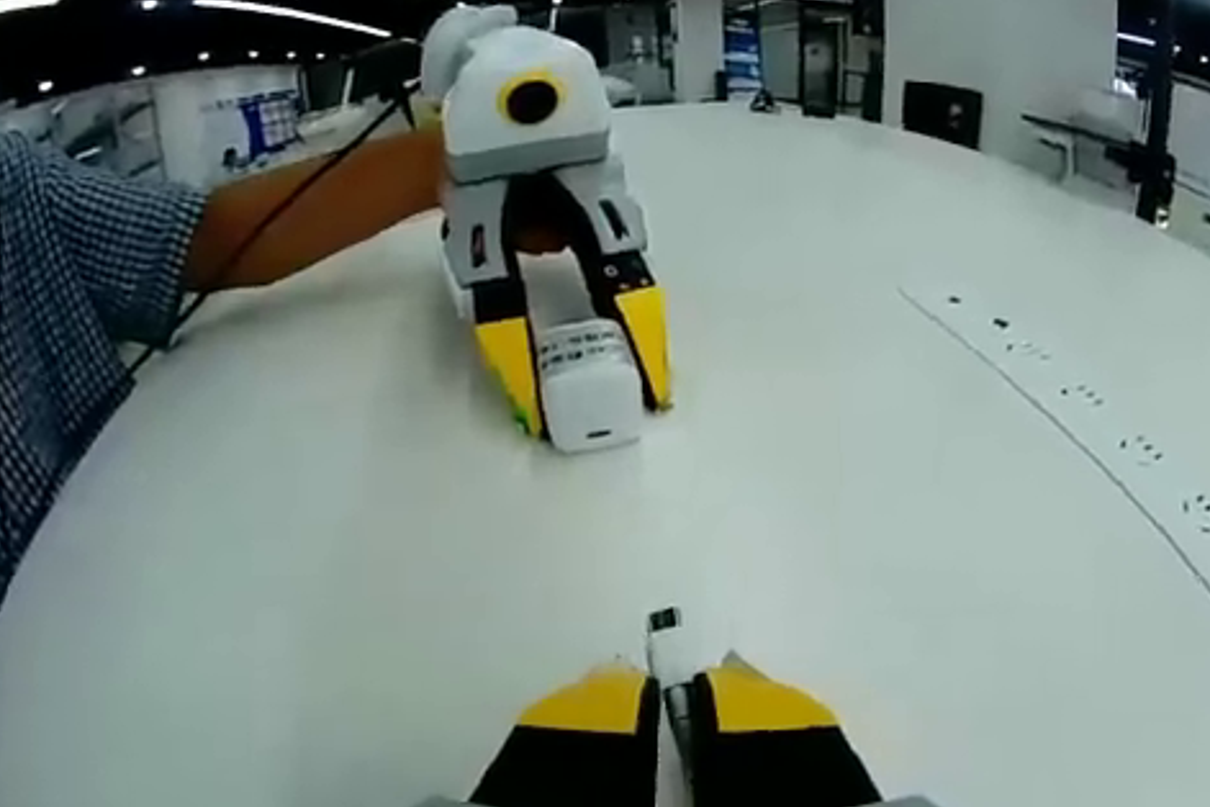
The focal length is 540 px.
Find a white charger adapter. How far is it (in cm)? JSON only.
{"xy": [589, 371], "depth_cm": 19.1}
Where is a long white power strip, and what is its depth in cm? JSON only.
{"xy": [1085, 394], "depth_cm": 22.0}
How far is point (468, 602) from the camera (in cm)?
15.0
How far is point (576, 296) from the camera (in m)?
0.328
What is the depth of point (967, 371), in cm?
24.2
